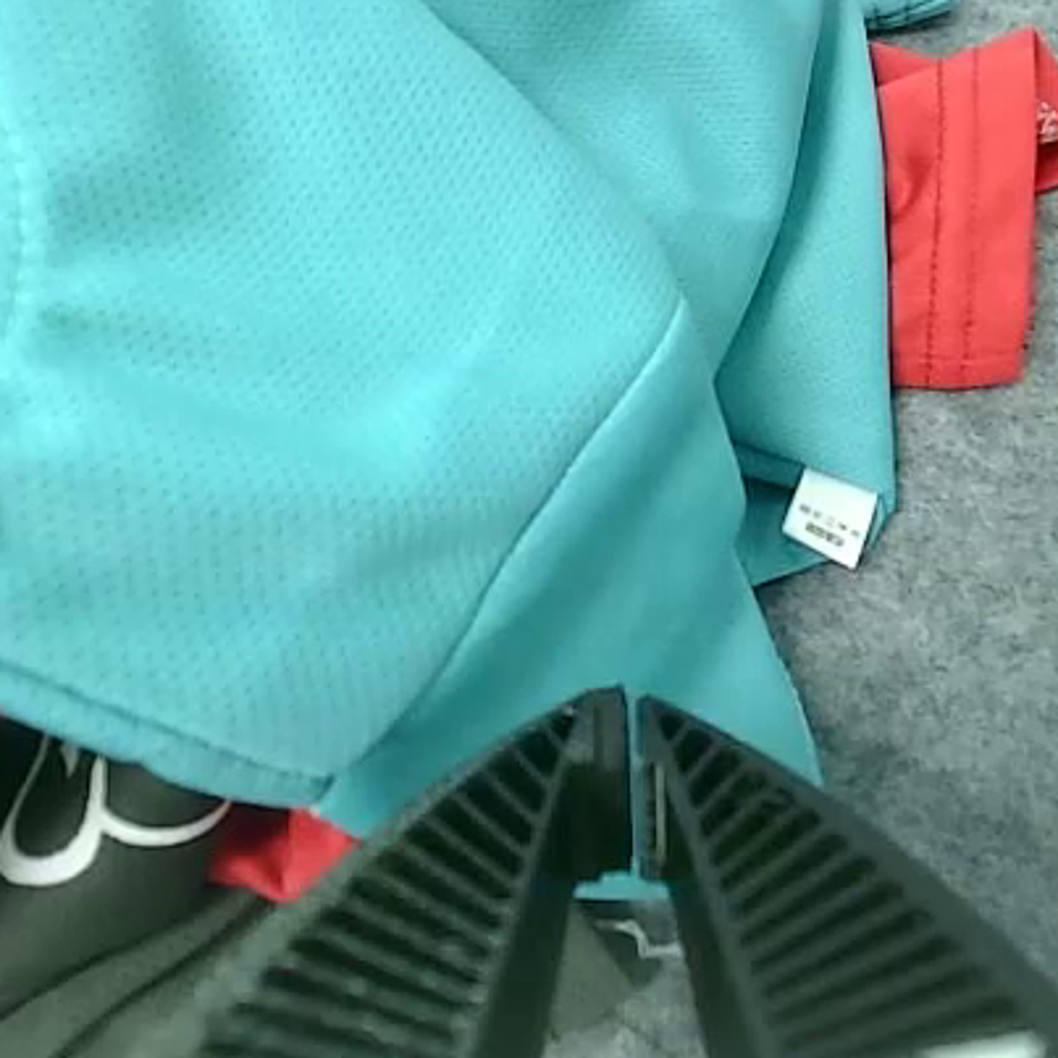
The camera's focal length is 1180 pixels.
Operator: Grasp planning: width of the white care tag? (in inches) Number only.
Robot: 0.5
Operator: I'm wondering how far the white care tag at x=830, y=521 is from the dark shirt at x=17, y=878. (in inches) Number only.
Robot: 4.8
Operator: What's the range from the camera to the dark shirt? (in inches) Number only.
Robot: 5.5
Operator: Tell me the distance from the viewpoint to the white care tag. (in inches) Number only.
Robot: 7.6
